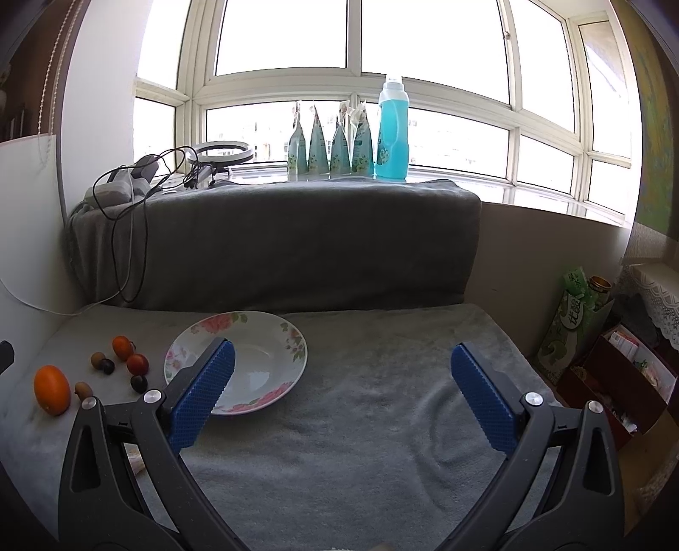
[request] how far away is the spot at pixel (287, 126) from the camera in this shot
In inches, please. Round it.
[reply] Approx. 40 in
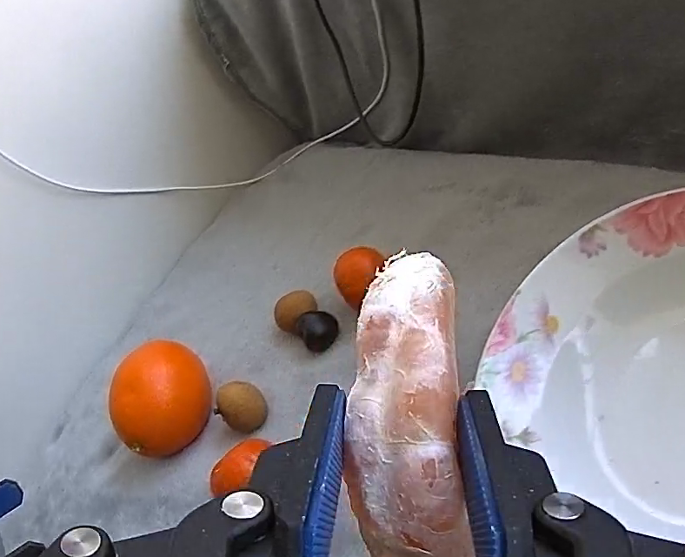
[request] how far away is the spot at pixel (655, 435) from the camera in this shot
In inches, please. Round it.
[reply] Approx. 7 in
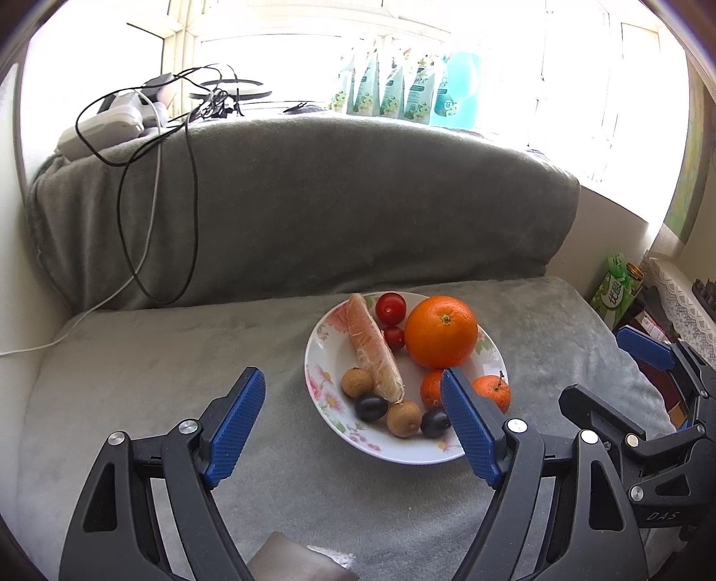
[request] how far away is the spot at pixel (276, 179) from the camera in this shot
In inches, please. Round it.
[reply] Approx. 10 in
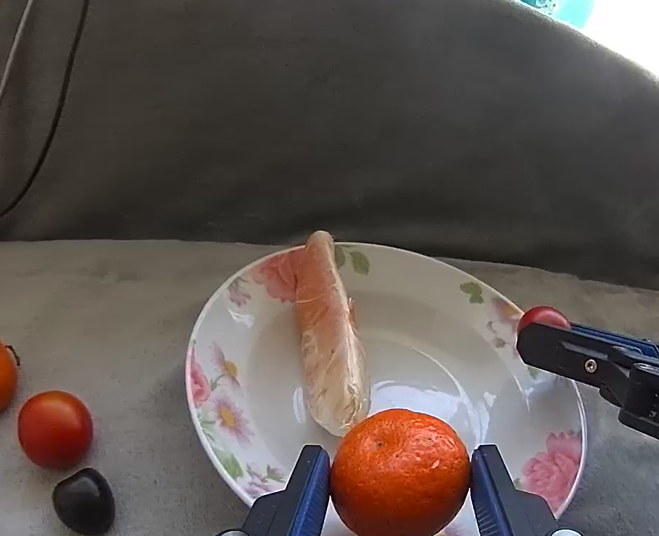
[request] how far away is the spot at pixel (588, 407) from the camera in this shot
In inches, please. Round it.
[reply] Approx. 9 in
